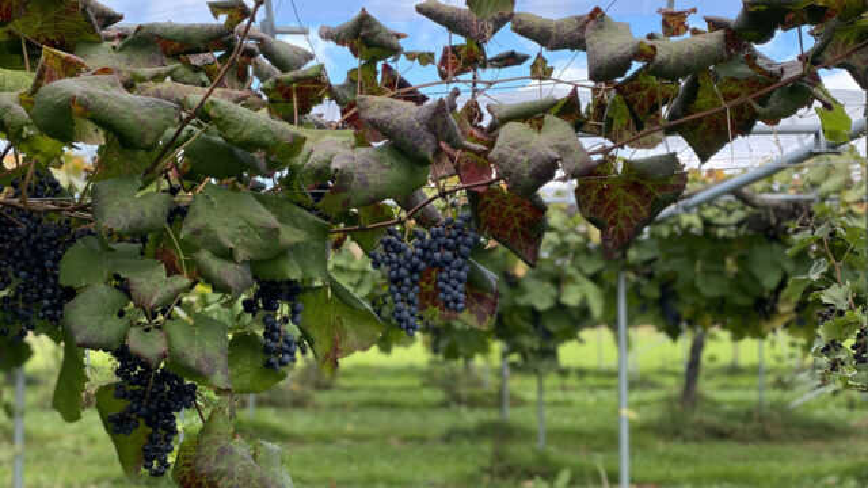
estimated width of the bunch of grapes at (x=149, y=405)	0.10 m
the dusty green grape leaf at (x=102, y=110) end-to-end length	0.14 m
